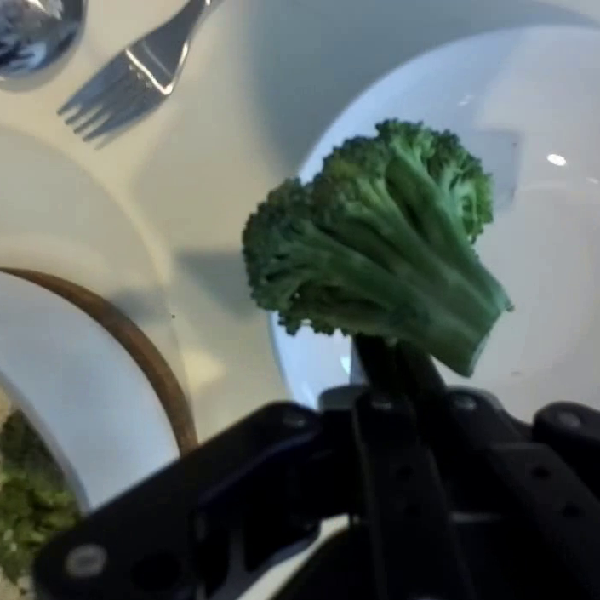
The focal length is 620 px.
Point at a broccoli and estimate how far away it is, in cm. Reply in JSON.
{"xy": [362, 265], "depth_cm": 15.6}
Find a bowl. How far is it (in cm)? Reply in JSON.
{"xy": [64, 368], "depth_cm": 18.7}
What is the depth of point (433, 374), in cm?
14.2
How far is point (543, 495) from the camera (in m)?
0.092
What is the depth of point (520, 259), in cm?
25.9
